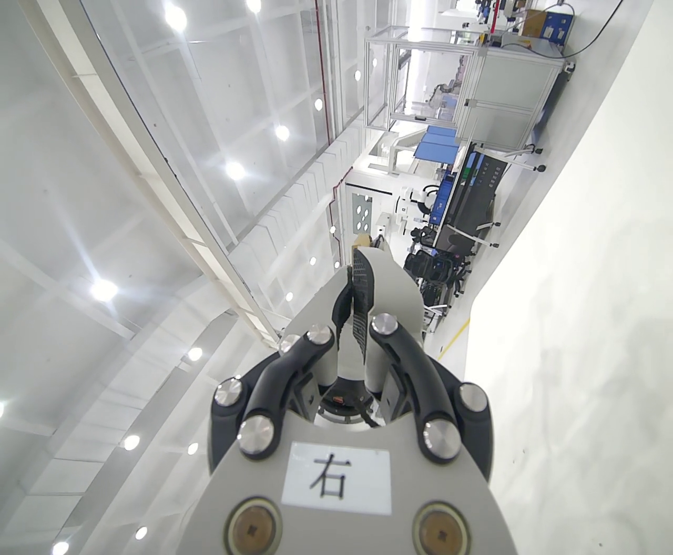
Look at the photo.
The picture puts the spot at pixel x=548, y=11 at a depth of 2.19 metres.
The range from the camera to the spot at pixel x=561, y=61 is 1.96 metres.
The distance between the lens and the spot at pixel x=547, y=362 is 0.26 metres.
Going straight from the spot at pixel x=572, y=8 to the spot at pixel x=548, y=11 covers 0.24 metres.
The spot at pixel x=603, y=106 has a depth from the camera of 0.27 metres.
